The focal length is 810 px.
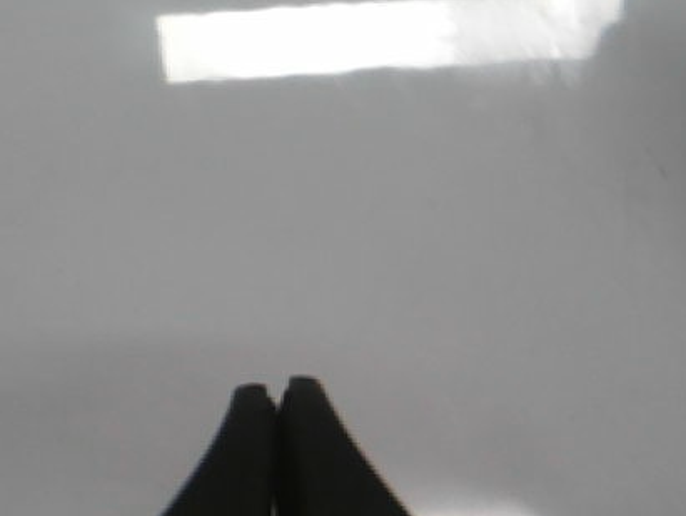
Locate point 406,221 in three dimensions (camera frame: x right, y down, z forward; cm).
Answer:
(1.9, -1.1, 24.7)

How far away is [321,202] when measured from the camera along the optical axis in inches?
9.74

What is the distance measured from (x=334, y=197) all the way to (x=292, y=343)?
0.05m

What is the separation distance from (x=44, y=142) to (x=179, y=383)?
0.287 ft

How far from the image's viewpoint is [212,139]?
9.92 inches

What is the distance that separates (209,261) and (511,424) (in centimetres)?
9.8

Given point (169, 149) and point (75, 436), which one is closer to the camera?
point (75, 436)

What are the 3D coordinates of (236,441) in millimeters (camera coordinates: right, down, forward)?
(-12, 21, 94)

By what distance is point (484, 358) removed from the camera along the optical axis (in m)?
0.24

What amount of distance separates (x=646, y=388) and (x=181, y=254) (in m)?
0.14

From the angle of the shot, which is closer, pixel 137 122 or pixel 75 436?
pixel 75 436

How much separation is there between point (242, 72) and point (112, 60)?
43 millimetres

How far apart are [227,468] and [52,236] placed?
17.5cm

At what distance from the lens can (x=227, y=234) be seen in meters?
0.24

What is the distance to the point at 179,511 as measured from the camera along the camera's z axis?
80 millimetres

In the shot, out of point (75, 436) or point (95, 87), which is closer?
point (75, 436)

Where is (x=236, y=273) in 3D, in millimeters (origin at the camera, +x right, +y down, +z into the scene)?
(-32, 4, 242)

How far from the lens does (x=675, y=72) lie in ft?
0.84

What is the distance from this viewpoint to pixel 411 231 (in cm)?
24.6

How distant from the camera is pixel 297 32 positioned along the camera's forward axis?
0.852 feet

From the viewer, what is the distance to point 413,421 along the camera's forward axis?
232mm
